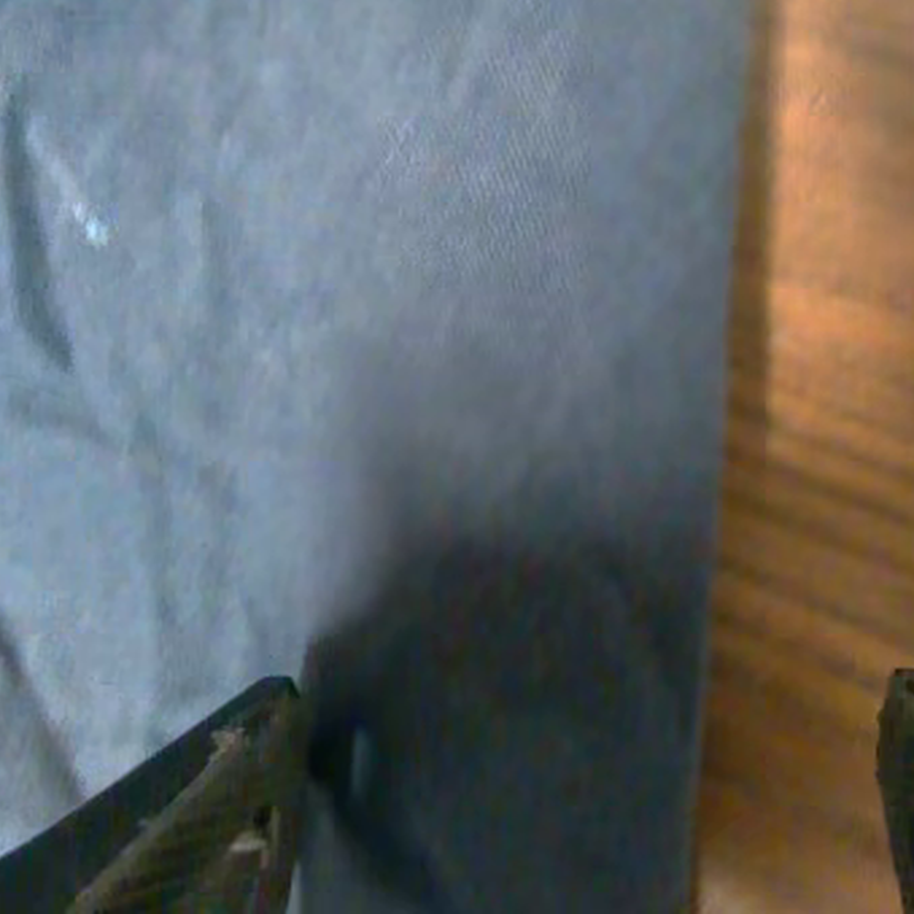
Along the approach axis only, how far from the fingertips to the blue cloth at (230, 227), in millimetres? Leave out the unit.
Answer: 47
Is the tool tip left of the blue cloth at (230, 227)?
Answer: nope
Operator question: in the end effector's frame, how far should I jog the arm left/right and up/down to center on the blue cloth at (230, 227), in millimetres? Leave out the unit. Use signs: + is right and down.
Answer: [-48, -46]
